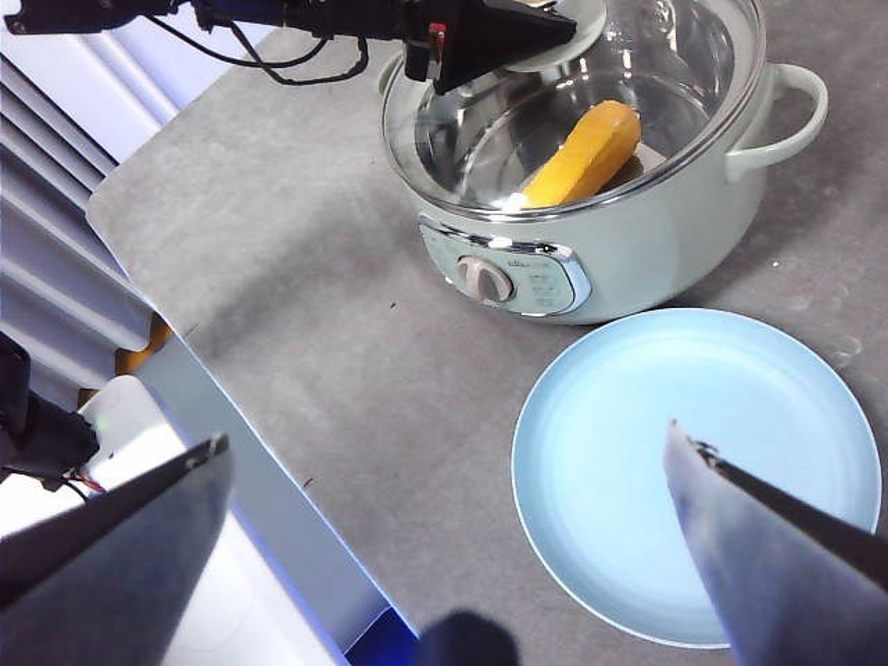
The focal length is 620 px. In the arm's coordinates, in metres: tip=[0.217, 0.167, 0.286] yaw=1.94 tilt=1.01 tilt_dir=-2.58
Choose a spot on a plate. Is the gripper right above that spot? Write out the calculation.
Plate: at (611, 472)
Going straight down, the gripper lands at: (592, 649)
Gap right in the picture ≈ 0.024 m
Gap up in the picture ≈ 0.097 m
Picture right, in the arm's axes = (cos(yaw), sin(yaw)) = (cos(1.94), sin(1.94)) = (-0.361, 0.933)
Picture up, in the arm's axes = (-sin(yaw), cos(yaw)) = (-0.933, -0.361)
Move = gap right × picture right + gap up × picture up = 0.024 × (-0.361, 0.933) + 0.097 × (-0.933, -0.361) = (-0.099, -0.013) m
Target = tip + move = (0.217, 0.167) + (-0.099, -0.013) = (0.118, 0.154) m
Distance to move = √((-0.099)² + (-0.013)²) = 0.100 m
Lined up (within 0.02 m)? 0.100 ≥ 0.02, so no
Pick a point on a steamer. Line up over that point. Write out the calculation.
Steamer: at (625, 236)
Going straight down, the gripper lands at: (592, 649)
Gap right in the picture ≈ 0.052 m
Gap up in the picture ≈ 0.191 m
Picture right, in the arm's axes = (cos(yaw), sin(yaw)) = (cos(1.94), sin(1.94)) = (-0.361, 0.933)
Picture up, in the arm's axes = (-sin(yaw), cos(yaw)) = (-0.933, -0.361)
Move = gap right × picture right + gap up × picture up = 0.052 × (-0.361, 0.933) + 0.191 × (-0.933, -0.361) = (-0.197, -0.020) m
Target = tip + move = (0.217, 0.167) + (-0.197, -0.020) = (0.020, 0.147) m
Distance to move = √((-0.197)² + (-0.020)²) = 0.198 m
Lined up before the move (within 0.02 m)? 0.198 ≥ 0.02, so no
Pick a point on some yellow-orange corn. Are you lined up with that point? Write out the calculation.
Yellow-orange corn: at (583, 154)
Going straight down, the gripper lands at: (592, 649)
Gap right in the picture ≈ 0.038 m
Gap up in the picture ≈ 0.281 m
Picture right, in the arm's axes = (cos(yaw), sin(yaw)) = (cos(1.94), sin(1.94)) = (-0.361, 0.933)
Picture up, in the arm's axes = (-sin(yaw), cos(yaw)) = (-0.933, -0.361)
Move = gap right × picture right + gap up × picture up = 0.038 × (-0.361, 0.933) + 0.281 × (-0.933, -0.361) = (-0.276, -0.066) m
Target = tip + move = (0.217, 0.167) + (-0.276, -0.066) = (-0.059, 0.101) m
Distance to move = √((-0.276)² + (-0.066)²) = 0.284 m
Lined up (within 0.02 m)? 0.284 ≥ 0.02, so no
